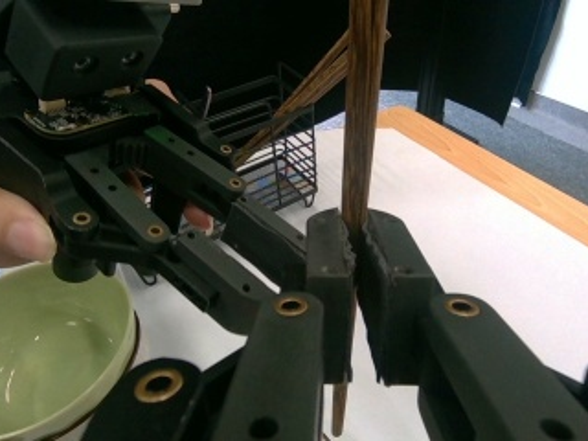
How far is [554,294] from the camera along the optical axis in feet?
1.108

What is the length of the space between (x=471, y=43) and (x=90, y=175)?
1.507 m

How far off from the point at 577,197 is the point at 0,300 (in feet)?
5.142

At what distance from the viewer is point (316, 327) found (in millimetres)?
65

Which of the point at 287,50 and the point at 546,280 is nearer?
the point at 546,280

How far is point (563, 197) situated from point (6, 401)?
56.2 centimetres

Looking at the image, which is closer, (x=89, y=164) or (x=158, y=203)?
(x=89, y=164)

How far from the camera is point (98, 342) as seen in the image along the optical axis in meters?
0.306

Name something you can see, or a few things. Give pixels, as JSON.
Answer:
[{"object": "chopstick", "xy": [362, 111]}]

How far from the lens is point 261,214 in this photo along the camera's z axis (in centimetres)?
15.8

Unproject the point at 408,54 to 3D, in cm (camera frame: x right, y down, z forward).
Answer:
(42.5, -61.3, 144.4)

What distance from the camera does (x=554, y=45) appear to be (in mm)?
1580

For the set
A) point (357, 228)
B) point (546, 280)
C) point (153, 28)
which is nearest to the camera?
point (357, 228)

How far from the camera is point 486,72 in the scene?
1.339 metres

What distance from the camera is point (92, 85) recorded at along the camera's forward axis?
0.148m

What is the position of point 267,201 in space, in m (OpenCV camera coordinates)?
(-0.030, -0.022, 0.462)

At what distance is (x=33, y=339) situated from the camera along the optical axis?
30.6 centimetres
